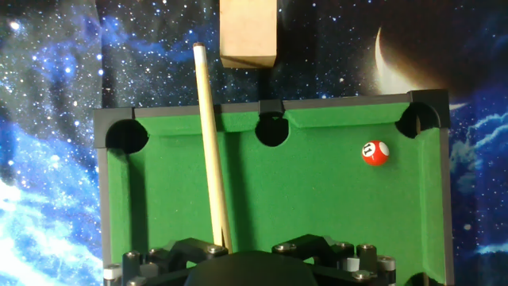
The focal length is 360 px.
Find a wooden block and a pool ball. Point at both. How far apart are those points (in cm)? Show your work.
Wooden block: at (248, 15), depth ≈ 36.4 cm
Pool ball: at (375, 150), depth ≈ 34.8 cm
Gap in the image plane ≈ 18.4 cm
Depth gap = 36.4 - 34.8 = 1.6 cm
Total distance = √(gap in the image plane² + depth gap²) = √(18.4² + 1.6²) = 18.5 cm
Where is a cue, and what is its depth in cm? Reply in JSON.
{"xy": [212, 158], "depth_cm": 34.1}
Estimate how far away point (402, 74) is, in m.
0.426
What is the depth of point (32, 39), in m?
0.416
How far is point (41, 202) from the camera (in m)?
0.417
